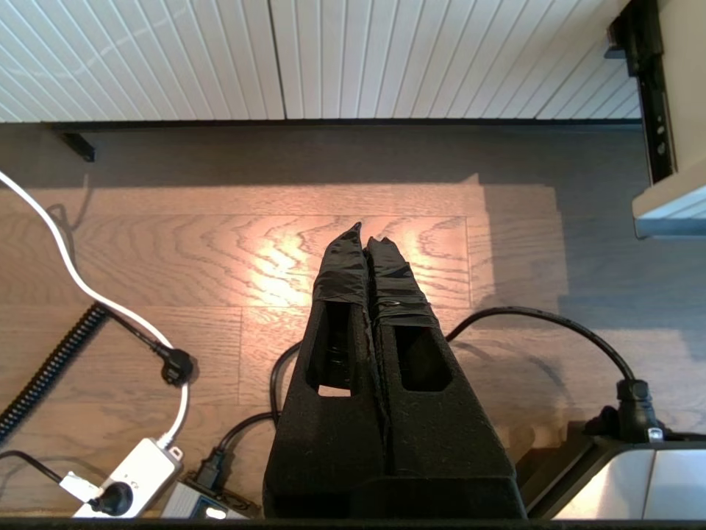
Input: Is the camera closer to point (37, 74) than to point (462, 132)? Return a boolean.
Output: True
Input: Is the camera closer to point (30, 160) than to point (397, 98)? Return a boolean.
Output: False
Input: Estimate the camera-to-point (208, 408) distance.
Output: 61.1 cm
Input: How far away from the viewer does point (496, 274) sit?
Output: 68.5 cm
